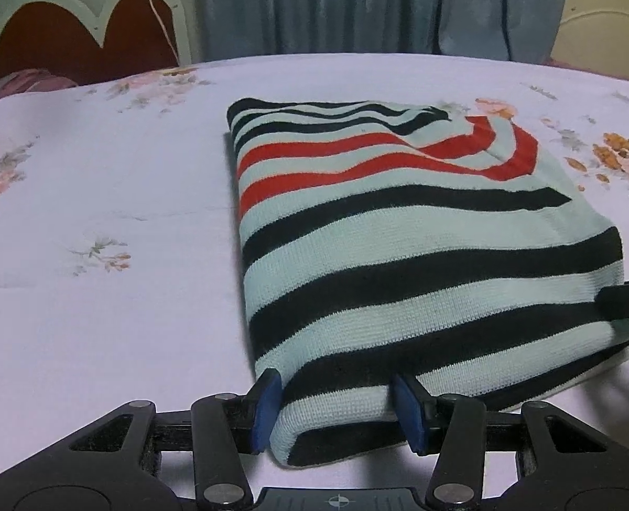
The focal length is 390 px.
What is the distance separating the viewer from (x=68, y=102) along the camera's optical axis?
1.619 ft

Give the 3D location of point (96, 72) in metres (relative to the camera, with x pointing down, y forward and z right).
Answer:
(-0.787, 1.354, -0.928)

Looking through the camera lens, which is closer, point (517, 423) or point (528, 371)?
point (517, 423)

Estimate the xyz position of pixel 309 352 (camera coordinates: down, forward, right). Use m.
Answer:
(0.039, 0.157, -0.002)

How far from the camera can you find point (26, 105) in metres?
0.50

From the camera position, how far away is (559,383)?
15.6 cm

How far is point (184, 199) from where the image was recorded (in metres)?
0.29

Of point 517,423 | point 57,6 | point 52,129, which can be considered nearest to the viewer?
point 517,423

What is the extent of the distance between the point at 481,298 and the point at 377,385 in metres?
0.06

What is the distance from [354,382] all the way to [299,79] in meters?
0.43

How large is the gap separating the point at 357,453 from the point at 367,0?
156.8cm

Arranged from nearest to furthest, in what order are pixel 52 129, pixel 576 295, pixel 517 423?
pixel 517 423, pixel 576 295, pixel 52 129

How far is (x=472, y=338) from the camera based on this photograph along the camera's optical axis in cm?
15.4

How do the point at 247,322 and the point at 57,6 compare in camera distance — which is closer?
the point at 247,322

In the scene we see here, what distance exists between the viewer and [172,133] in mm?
381

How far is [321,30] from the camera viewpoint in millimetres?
1354

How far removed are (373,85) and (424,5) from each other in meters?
1.18

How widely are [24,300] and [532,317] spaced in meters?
0.31

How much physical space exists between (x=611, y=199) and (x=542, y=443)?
0.32m

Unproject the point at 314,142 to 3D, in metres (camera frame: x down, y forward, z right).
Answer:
(-0.078, 0.268, -0.001)

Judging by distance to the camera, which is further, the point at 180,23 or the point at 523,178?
the point at 180,23

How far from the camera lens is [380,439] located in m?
0.14

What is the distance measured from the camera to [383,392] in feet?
0.47
